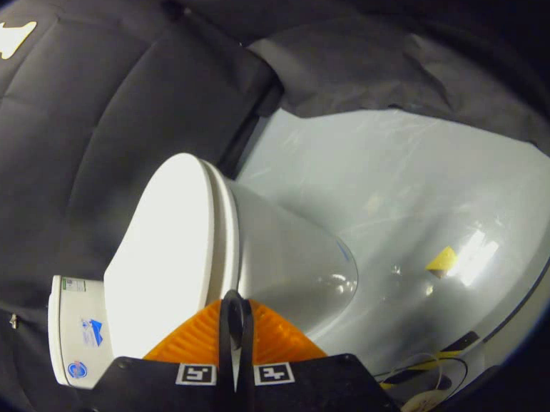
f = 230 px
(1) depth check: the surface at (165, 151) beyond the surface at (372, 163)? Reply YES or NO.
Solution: YES
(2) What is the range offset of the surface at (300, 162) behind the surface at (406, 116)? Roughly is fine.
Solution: 16 centimeters
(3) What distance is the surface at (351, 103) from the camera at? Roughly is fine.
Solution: 58 centimeters
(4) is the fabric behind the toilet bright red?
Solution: No, it's black.
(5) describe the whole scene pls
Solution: A white toilet appears tilted in the view, with its lid down and stickers on the tank. Black fabric hangs behind it, and the floor is glossy grey with a bit of yellow on it. Orange gripper fingers and two black-and-white square markers show at the bottom edge.
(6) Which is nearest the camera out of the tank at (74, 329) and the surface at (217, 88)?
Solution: the tank at (74, 329)
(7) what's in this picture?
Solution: A wrist or gripper camera view of a white toilet with its lid closed, standing on a shiny grey floor with dark fabric behind it.
